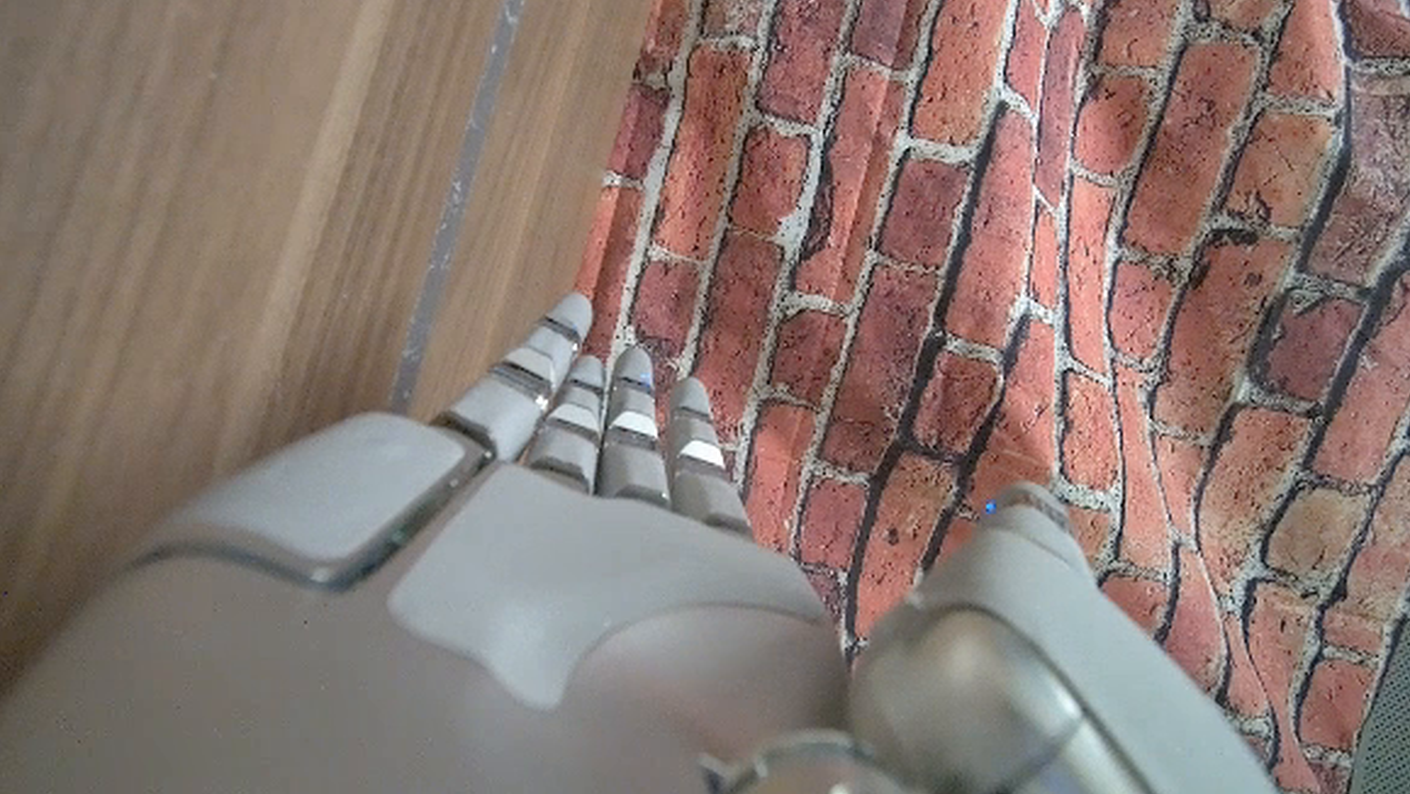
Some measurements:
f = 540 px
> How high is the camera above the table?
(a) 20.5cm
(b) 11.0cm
b
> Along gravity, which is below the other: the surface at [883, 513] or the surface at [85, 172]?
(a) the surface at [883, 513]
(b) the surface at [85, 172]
b
